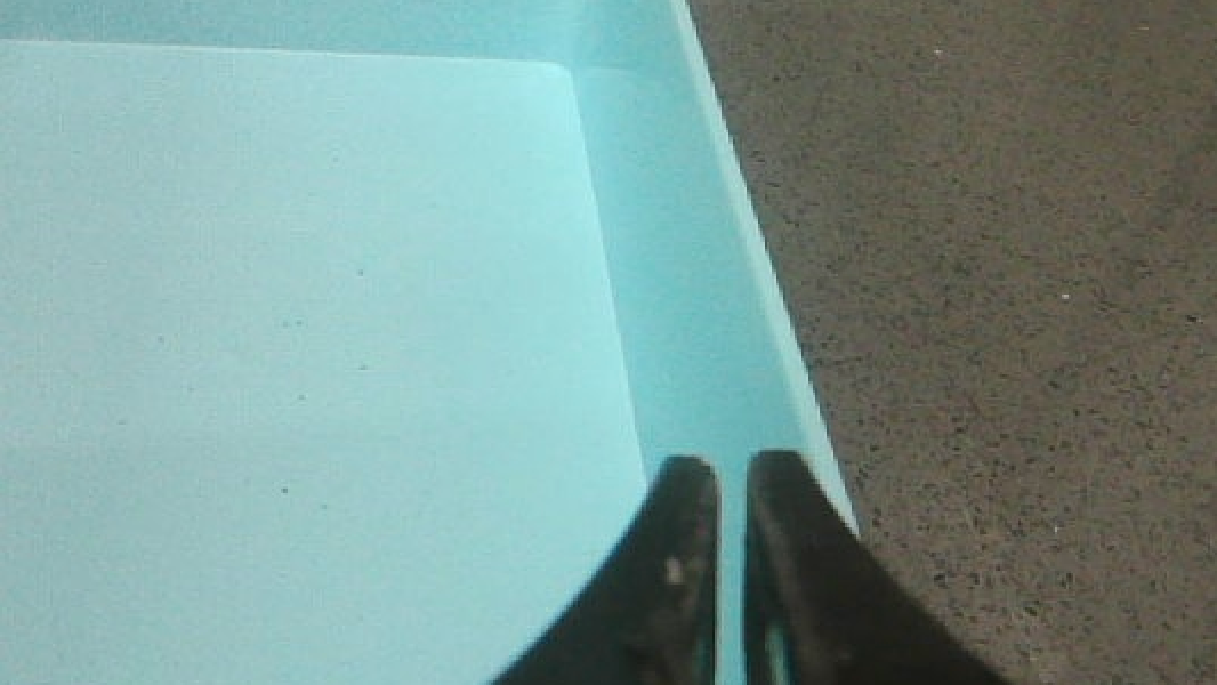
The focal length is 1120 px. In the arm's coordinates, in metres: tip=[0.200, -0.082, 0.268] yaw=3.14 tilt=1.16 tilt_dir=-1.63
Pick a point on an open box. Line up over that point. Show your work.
Open box: at (686, 156)
Spot straight below the gripper: below the image
Error right in the image ≈ 0.001 m
Error up in the image ≈ 0.159 m
Image right, in the arm's axes = (cos(yaw), sin(yaw)) = (cos(3.14), sin(3.14)) = (-1.000, 0.002)
Image up, in the arm's axes = (-sin(yaw), cos(yaw)) = (-0.002, -1.000)
Move = error right * image right + error up * image up = 0.001 * (-1.000, 0.002) + 0.159 * (-0.002, -1.000) = (-0.001, -0.159) m
Target = tip + move = (0.200, -0.082) + (-0.001, -0.159) = (0.199, -0.241) m
Distance to move = sqrt((-0.001)^2 + (-0.159)^2) = 0.159 m
Lined up to begin with (within 0.02 m)? 0.159 >= 0.02, so no
